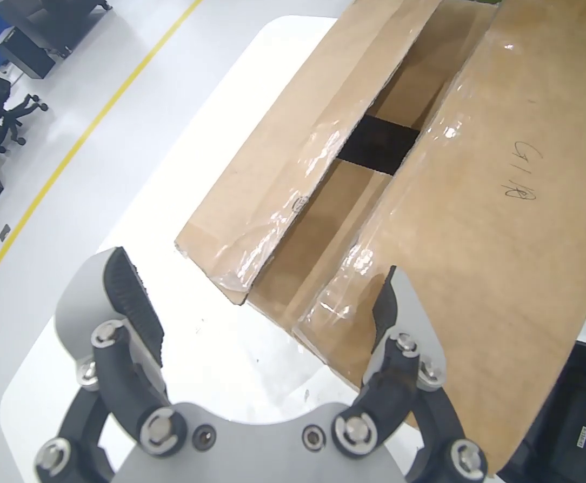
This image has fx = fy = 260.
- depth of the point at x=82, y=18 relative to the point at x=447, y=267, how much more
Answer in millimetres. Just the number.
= 2186
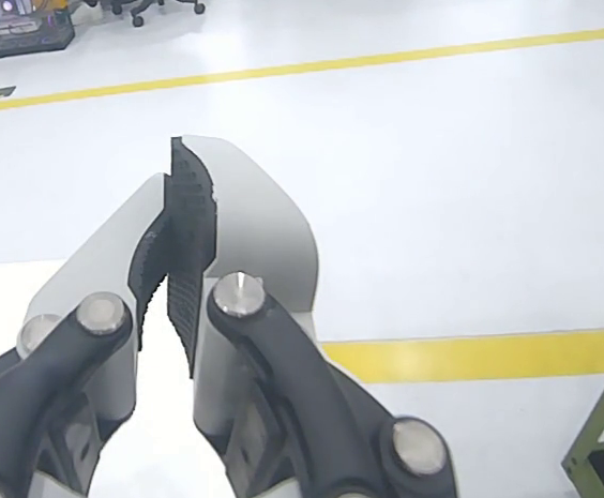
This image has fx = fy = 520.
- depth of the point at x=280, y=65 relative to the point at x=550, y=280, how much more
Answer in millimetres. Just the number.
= 912
